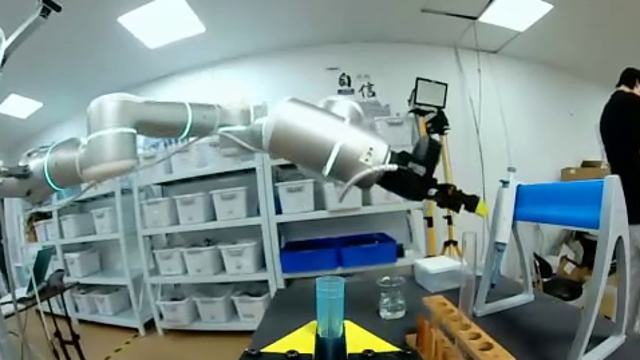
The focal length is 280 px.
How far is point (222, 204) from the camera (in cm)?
203.0
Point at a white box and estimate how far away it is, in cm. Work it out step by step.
Pixel: (295, 193)
Opposite edges: (280, 198), (312, 195)
Apparent size = sqrt((312 - 280)^2 + (198 - 195)^2) = 32 px
True size ≈ 23.7 cm
Distance = focal length * true size / apparent size = 280 * 23.7 / 32 = 207.4 cm
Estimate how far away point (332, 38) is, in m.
2.369
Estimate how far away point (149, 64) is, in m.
2.139
